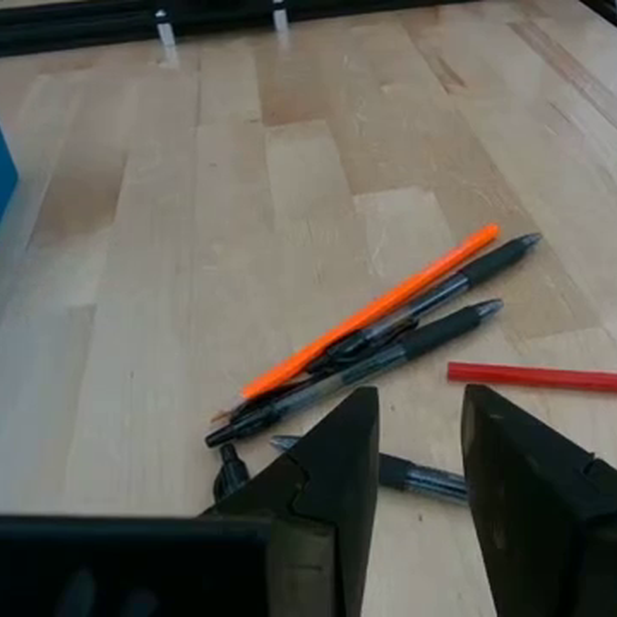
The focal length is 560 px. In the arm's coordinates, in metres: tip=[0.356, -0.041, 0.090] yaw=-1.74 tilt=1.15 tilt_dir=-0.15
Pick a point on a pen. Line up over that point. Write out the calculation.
Pen: pixel (463, 319)
Where the gripper would land: (419, 592)
Error right in the picture ≈ 0.027 m
Error up in the picture ≈ 0.111 m
Picture right, in the arm's axes = (cos(yaw), sin(yaw)) = (cos(-1.74), sin(-1.74)) = (-0.168, -0.986)
Picture up, in the arm's axes = (-sin(yaw), cos(yaw)) = (0.986, -0.168)
Move = error right × picture right + error up × picture up = 0.027 × (-0.168, -0.986) + 0.111 × (0.986, -0.168) = (0.105, -0.045) m
New position = tip + move = (0.356, -0.041) + (0.105, -0.045) = (0.461, -0.086) m
Distance to move = √(0.105² + (-0.045)²) = 0.114 m
Lined up before the move (within 0.02 m)? 0.114 ≥ 0.02, so no
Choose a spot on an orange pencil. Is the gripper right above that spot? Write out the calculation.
Orange pencil: pixel (425, 276)
Where the gripper would land: (419, 592)
Error right in the picture ≈ 0.012 m
Error up in the picture ≈ 0.142 m
Picture right, in the arm's axes = (cos(yaw), sin(yaw)) = (cos(-1.74), sin(-1.74)) = (-0.168, -0.986)
Picture up, in the arm's axes = (-sin(yaw), cos(yaw)) = (0.986, -0.168)
Move = error right × picture right + error up × picture up = 0.012 × (-0.168, -0.986) + 0.142 × (0.986, -0.168) = (0.138, -0.036) m
New position = tip + move = (0.356, -0.041) + (0.138, -0.036) = (0.494, -0.077) m
Distance to move = √(0.138² + (-0.036)²) = 0.143 m
Lined up (within 0.02 m)? 0.143 ≥ 0.02, so no
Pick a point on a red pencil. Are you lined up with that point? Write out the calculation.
Red pencil: pixel (551, 377)
Where the gripper would land: (419, 592)
Error right in the picture ≈ 0.060 m
Error up in the picture ≈ 0.081 m
Picture right, in the arm's axes = (cos(yaw), sin(yaw)) = (cos(-1.74), sin(-1.74)) = (-0.168, -0.986)
Picture up, in the arm's axes = (-sin(yaw), cos(yaw)) = (0.986, -0.168)
Move = error right × picture right + error up × picture up = 0.060 × (-0.168, -0.986) + 0.081 × (0.986, -0.168) = (0.070, -0.073) m
New position = tip + move = (0.356, -0.041) + (0.070, -0.073) = (0.426, -0.114) m
Distance to move = √(0.070² + (-0.073)²) = 0.101 m
Lined up (within 0.02 m)? 0.101 ≥ 0.02, so no
